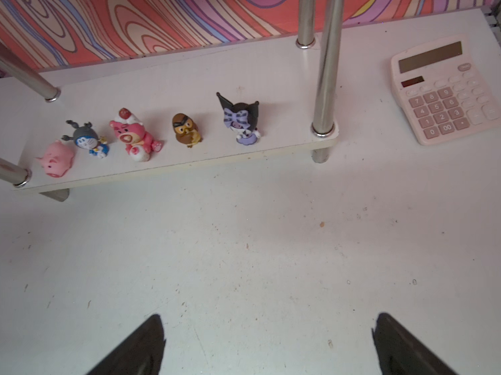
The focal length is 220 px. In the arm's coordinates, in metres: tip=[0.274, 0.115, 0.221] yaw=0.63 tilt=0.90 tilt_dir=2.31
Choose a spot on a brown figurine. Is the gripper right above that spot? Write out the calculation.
Brown figurine: at (186, 129)
Where the gripper would land: (291, 314)
Error right in the picture ≈ -0.124 m
Error up in the picture ≈ 0.205 m
Picture right, in the arm's axes = (cos(yaw), sin(yaw)) = (cos(0.63), sin(0.63)) = (0.808, 0.589)
Picture up, in the arm's axes = (-sin(yaw), cos(yaw)) = (-0.589, 0.808)
Move = error right × picture right + error up × picture up = -0.124 × (0.808, 0.589) + 0.205 × (-0.589, 0.808) = (-0.221, 0.093) m
New position = tip + move = (0.274, 0.115) + (-0.221, 0.093) = (0.053, 0.208) m
Distance to move = √((-0.221)² + 0.093²) = 0.240 m
Lined up (within 0.02 m)? 0.240 ≥ 0.02, so no
